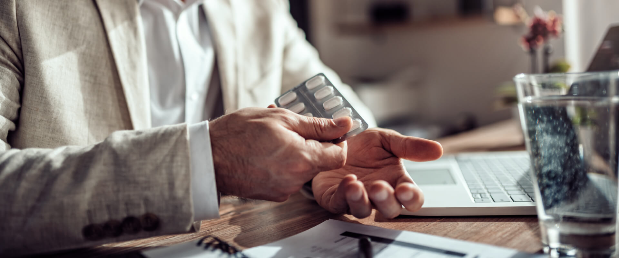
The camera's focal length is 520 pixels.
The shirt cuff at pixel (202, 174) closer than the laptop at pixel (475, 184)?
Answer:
Yes.
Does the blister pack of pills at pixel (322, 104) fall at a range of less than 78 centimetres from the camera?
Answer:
Yes.
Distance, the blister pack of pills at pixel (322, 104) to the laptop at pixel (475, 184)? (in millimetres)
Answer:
Around 182 millimetres.
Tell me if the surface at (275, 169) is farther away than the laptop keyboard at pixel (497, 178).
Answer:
No.
